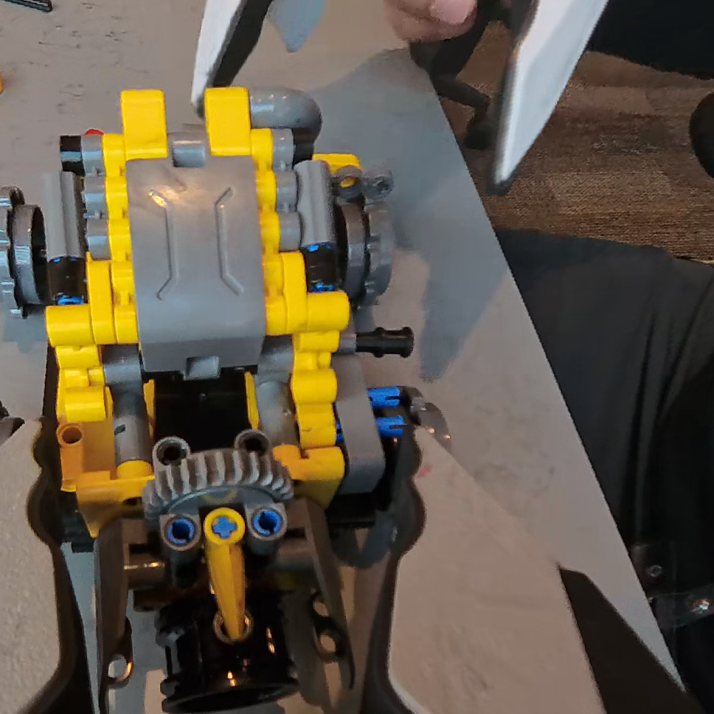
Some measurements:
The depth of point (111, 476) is 0.12 m.
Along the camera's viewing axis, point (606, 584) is 0.19 m out.
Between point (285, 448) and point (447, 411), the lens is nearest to point (285, 448).
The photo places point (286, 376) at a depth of 0.13 m.
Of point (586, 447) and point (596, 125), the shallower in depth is point (586, 447).
